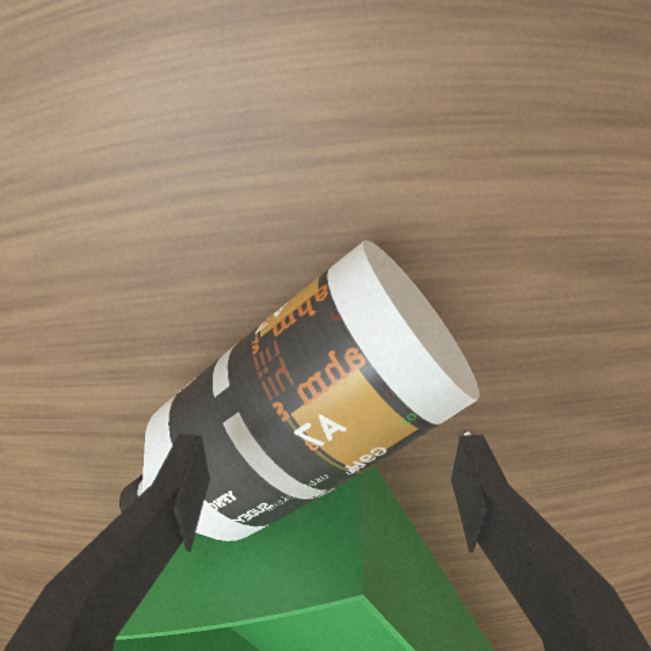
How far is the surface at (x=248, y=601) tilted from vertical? 0 deg
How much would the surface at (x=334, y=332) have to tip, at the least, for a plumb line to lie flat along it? 43 deg
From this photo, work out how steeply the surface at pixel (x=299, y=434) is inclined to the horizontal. 13 deg
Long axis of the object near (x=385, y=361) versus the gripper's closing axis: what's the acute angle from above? 41 deg
